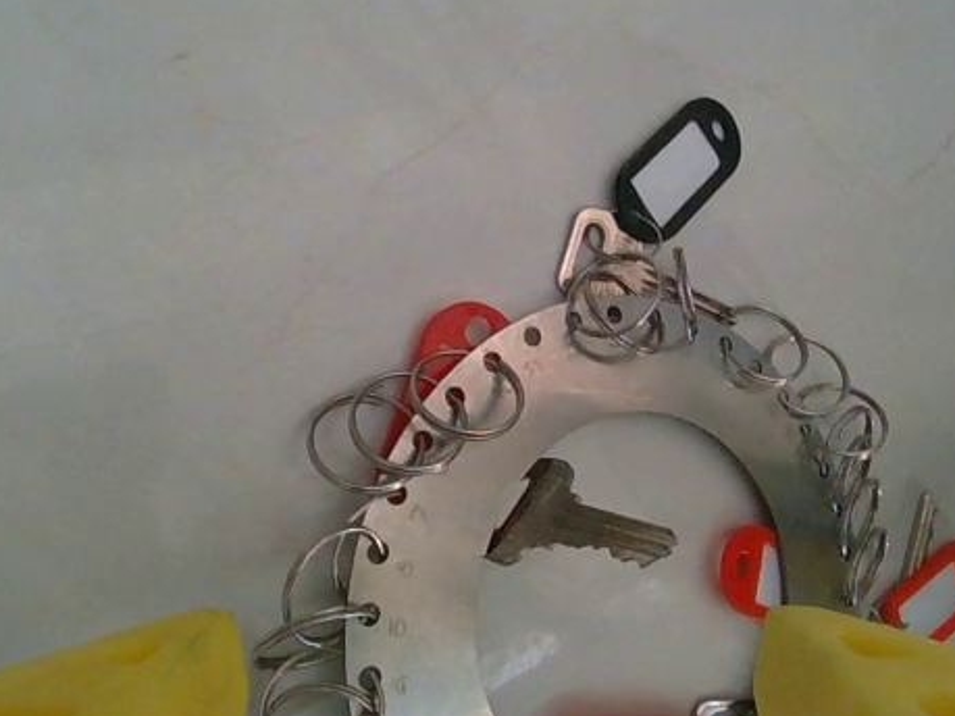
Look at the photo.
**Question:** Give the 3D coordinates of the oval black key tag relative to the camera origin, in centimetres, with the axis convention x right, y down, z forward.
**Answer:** (5.0, -4.6, 20.5)

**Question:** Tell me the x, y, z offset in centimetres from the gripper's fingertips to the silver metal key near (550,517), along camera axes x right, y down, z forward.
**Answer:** (1.2, 0.2, 8.1)

